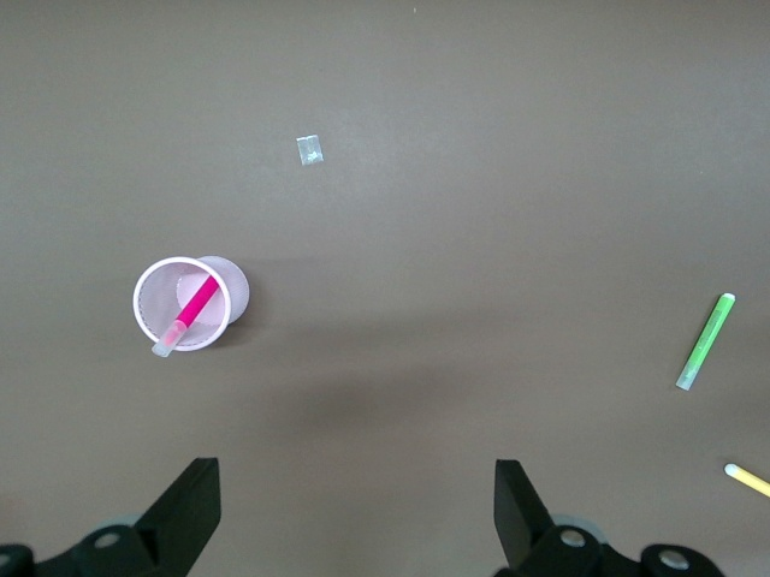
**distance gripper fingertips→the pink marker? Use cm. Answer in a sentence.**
Measured from the fingertips, the pink marker is 33.9 cm away.

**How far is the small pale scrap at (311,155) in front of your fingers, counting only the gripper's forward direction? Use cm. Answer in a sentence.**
The small pale scrap at (311,155) lies ahead of the gripper tips, along the gripper axis, by 37.5 cm.

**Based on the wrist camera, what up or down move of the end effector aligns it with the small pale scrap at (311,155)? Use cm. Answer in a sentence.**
In gripper coordinates, the vertical delta from the gripper's pointing axis to the small pale scrap at (311,155) is 18.5 cm up.

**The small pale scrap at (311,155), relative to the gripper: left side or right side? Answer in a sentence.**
In the photo, the small pale scrap at (311,155) is found to the left of the gripper.

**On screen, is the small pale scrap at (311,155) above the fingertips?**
Yes.

